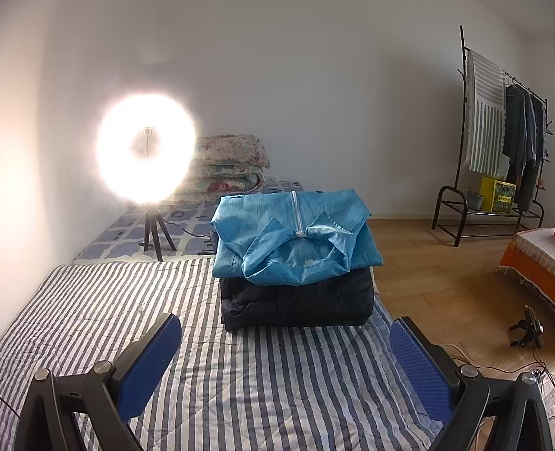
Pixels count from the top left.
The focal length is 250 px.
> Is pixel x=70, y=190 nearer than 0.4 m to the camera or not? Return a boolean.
False
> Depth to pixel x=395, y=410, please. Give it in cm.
27.4 cm
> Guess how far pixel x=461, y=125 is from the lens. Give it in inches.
64.7 in
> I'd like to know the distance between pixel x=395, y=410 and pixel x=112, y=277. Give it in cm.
77.1 cm
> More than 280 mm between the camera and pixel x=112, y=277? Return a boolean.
True
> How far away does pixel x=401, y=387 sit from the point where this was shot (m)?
0.315 m
